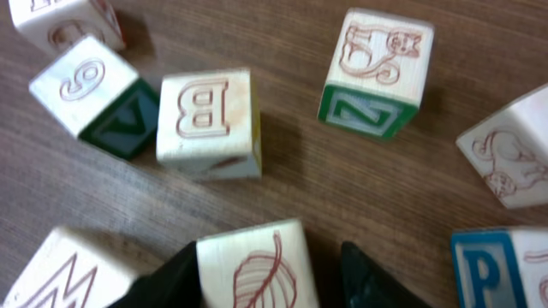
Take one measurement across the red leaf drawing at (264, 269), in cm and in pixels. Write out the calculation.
Real span ~ 1.4 cm
Edges: (235, 269), (291, 269)
Span in the image = 291 - 235 = 56 px
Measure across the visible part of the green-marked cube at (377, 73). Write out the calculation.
Real span ~ 2.9 cm
Edges: (332, 62), (424, 85)
Span in the image = sqrt((424 - 332)**2 + (85 - 62)**2) = 95 px
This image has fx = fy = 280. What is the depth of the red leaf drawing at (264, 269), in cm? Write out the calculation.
Distance from the camera = focal length * real span / span in the image = 280 * 1.4 / 56 = 7.0 cm
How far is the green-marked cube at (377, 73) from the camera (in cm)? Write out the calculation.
Distance from the camera = focal length * real span / span in the image = 280 * 2.9 / 95 = 8.5 cm
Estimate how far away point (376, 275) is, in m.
0.07
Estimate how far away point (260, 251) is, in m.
0.07
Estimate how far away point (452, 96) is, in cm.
11.6
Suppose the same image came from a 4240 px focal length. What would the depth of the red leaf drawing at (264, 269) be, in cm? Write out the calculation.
Distance from the camera = focal length * real span / span in the image = 4240 * 1.4 / 56 = 106.0 cm
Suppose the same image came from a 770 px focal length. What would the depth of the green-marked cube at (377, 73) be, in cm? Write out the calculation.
Distance from the camera = focal length * real span / span in the image = 770 * 2.9 / 95 = 23.5 cm
